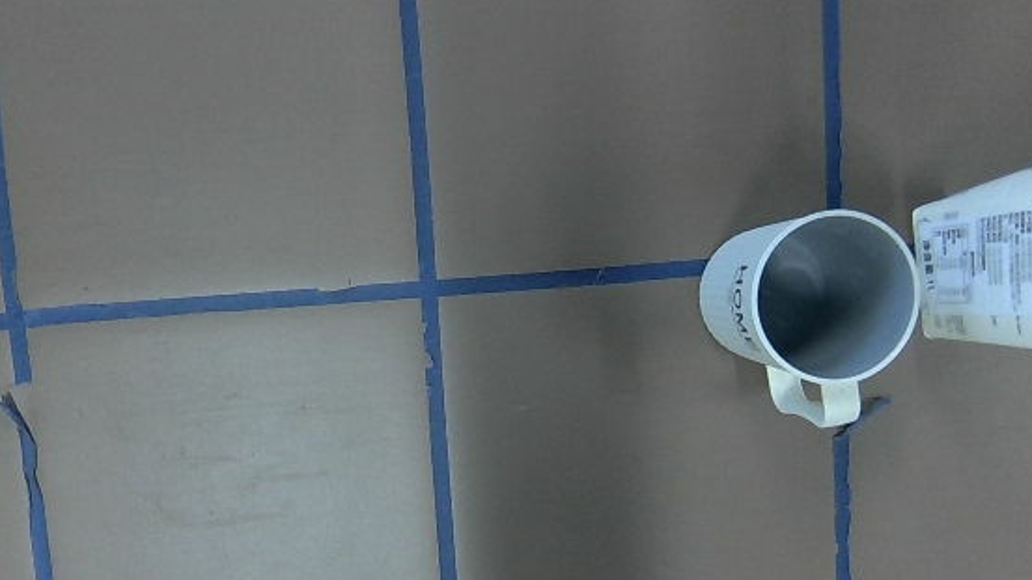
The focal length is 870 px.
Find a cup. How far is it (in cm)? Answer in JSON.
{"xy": [808, 295], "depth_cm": 50.1}
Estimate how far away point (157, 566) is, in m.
0.518
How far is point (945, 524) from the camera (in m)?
0.524
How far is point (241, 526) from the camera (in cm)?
51.7
